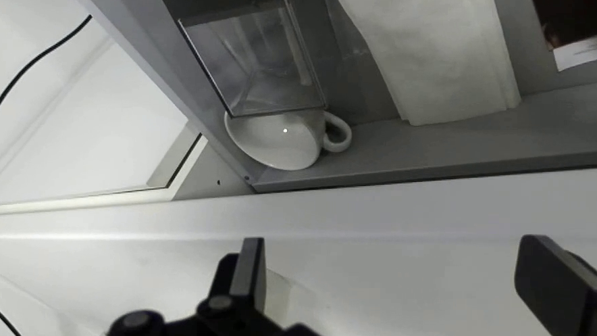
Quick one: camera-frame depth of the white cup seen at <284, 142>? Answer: 18.6 inches.
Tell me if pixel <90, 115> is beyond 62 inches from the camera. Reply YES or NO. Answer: NO.
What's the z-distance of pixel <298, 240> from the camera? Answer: 10.7 inches.
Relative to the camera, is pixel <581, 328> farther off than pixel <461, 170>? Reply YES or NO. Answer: NO.
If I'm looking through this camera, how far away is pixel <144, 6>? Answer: 16.0 inches.
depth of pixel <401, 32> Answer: 13.6 inches.
